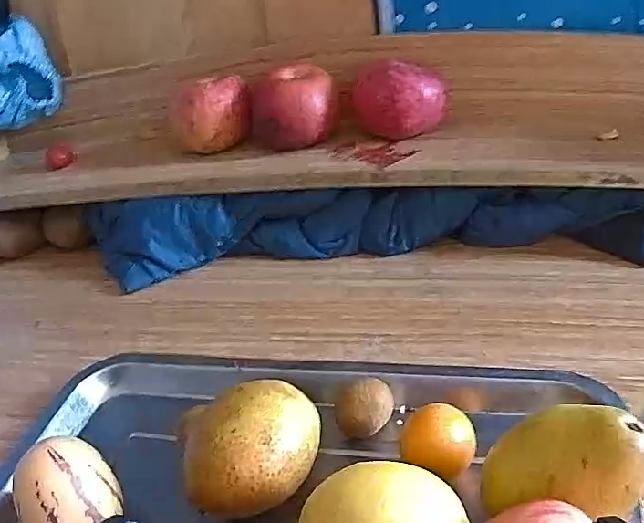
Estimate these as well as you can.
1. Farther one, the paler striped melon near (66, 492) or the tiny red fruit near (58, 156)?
the tiny red fruit
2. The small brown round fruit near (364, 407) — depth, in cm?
31.0 centimeters
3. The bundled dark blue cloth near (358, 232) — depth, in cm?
48.2 centimeters
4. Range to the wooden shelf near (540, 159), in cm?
43.0 centimeters
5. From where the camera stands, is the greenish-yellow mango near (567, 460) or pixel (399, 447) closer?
the greenish-yellow mango near (567, 460)
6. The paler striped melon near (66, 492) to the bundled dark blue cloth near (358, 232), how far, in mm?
286 millimeters
